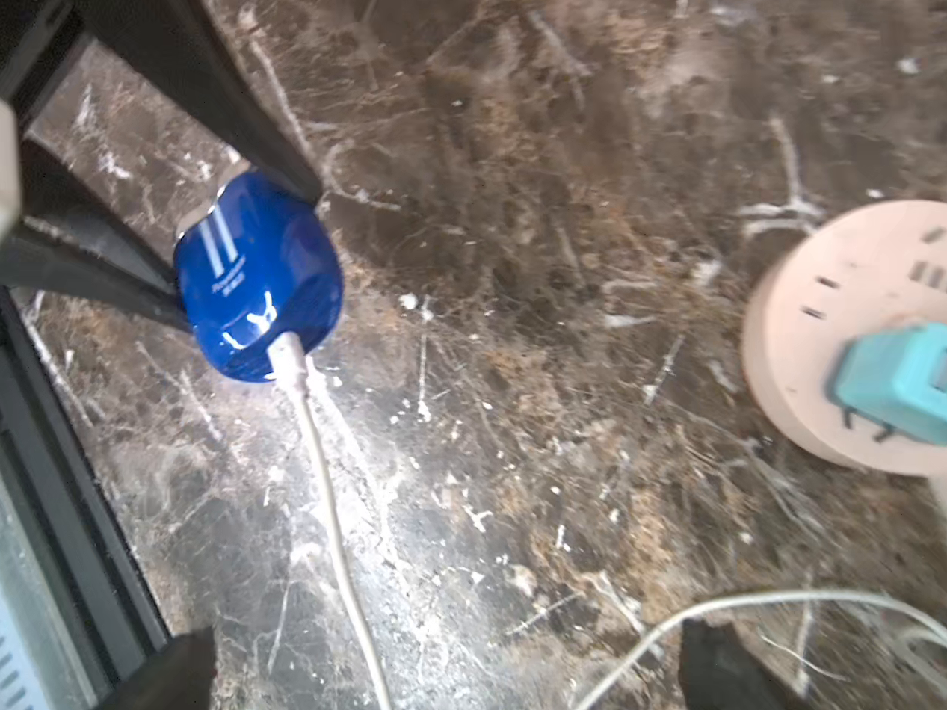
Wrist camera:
Aligning the claw with the round power strip in the gripper frame takes 6.9 in to the right and 1.4 in up.
To be level with the round power strip, the gripper must still advance 5.2 in.
From the end effector fingertips to the teal adapter it is 6.5 in.
